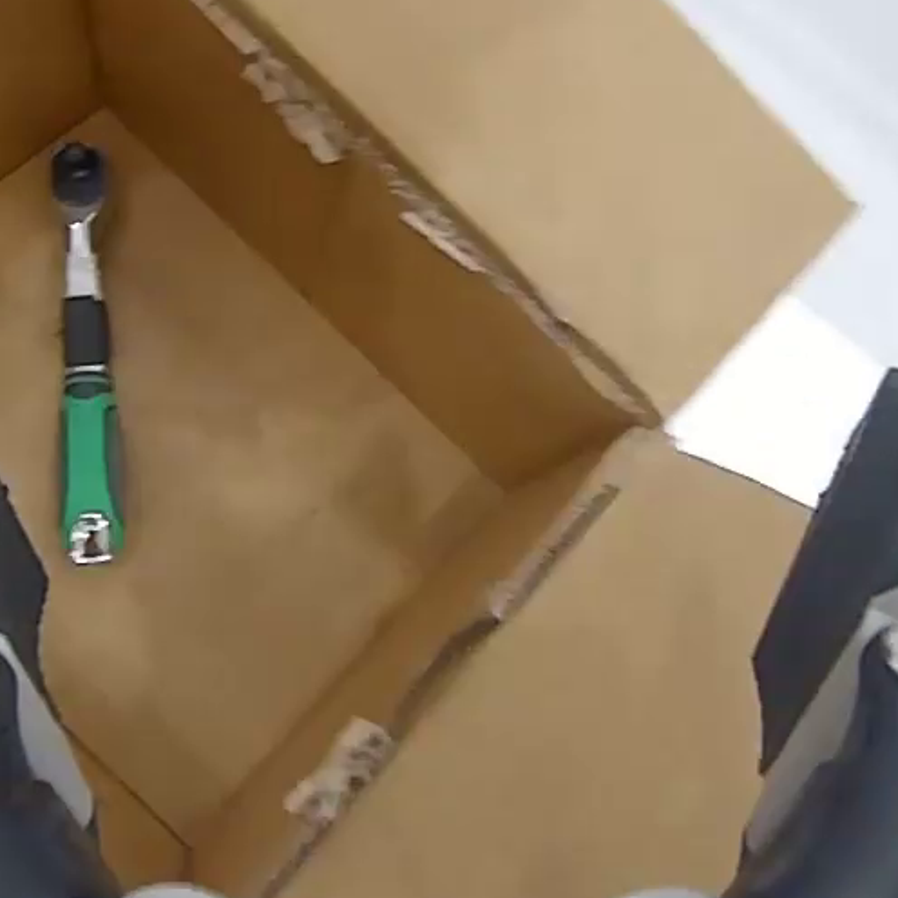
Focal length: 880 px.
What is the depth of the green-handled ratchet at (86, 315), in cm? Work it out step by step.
Real size: about 19.6 cm
Edges: (81, 143), (94, 563)
Apparent size = sqrt((94 - 81)^2 + (563 - 143)^2) = 420 px
Depth = focal length * real size / apparent size = 880 * 19.6 / 420 = 41.1 cm
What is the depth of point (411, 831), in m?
0.250
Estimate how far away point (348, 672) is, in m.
0.396
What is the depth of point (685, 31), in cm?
34.2
